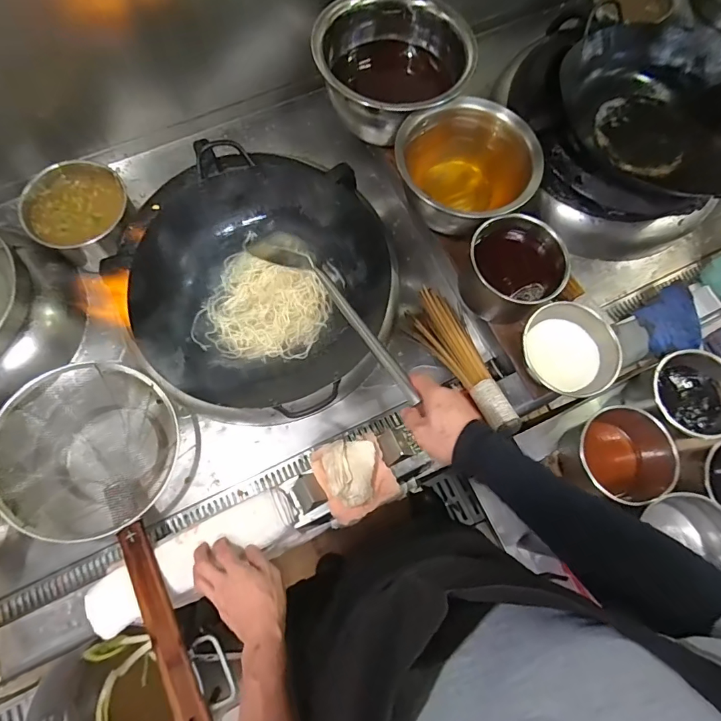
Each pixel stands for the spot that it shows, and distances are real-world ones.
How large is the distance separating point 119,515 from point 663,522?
890 mm

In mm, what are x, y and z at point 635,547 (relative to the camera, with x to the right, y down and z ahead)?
(271, 184, 422)

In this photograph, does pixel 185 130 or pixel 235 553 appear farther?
pixel 185 130

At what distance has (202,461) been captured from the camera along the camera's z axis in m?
0.801

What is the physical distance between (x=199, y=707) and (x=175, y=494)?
33.2 cm

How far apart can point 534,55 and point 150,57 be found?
848mm

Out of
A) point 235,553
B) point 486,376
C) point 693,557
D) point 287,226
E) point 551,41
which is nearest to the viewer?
point 693,557

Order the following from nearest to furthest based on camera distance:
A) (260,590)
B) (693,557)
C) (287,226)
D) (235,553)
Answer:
(693,557) → (260,590) → (235,553) → (287,226)

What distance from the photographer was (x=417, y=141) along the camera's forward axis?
2.539ft

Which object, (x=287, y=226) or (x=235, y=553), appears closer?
(x=235, y=553)

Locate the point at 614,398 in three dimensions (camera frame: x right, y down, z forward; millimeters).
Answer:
(486, 72, 820)

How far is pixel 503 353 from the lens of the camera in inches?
32.69

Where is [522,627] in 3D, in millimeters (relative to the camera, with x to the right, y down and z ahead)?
(118, 194, 312)

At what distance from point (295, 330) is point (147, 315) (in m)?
0.239

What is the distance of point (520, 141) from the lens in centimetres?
79.1

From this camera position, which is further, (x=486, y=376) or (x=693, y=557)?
(x=486, y=376)

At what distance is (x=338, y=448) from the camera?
692mm

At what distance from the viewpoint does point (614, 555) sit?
1.405 ft

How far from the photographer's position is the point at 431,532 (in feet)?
2.683

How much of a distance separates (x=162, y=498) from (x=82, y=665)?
16.94 inches

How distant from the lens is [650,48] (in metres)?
0.867

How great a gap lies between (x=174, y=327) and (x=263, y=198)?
294mm

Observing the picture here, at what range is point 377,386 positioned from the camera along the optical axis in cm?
82.9
